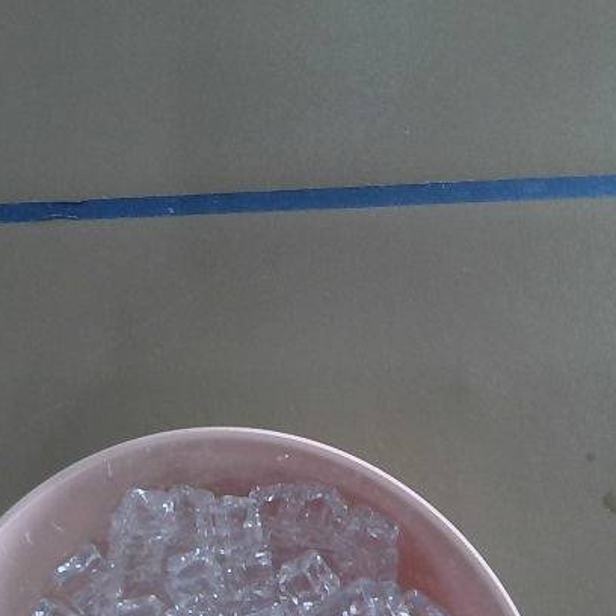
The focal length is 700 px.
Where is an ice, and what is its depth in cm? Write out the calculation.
Position in the image: (305, 580)
Opposite edges: (281, 601), (328, 566)
Apparent span = √((328 - 281)² + (601 - 566)²) = 59 px
Real span ≈ 2.3 cm
Distance from the camera = focal length × real span / apparent span = 700 × 2.3 / 59 = 27.3 cm
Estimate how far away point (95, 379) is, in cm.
33.1
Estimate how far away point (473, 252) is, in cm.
32.3
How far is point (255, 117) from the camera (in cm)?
33.9
